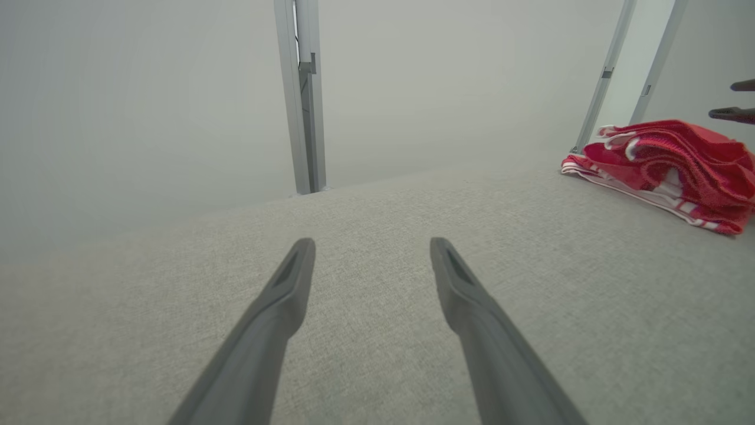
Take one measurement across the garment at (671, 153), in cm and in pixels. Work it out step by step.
Real span: about 8.7 cm
Opposite edges: (651, 204), (684, 121)
Apparent span = sqrt((684 - 651)^2 + (204 - 121)^2) = 89 px
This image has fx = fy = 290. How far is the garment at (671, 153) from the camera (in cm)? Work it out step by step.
Depth = focal length * real span / apparent span = 290 * 8.7 / 89 = 28.3 cm
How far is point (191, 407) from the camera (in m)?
0.05
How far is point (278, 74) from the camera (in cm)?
50.3
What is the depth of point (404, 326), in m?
0.15
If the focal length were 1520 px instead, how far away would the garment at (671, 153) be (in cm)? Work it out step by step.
Depth = focal length * real span / apparent span = 1520 * 8.7 / 89 = 148.6 cm
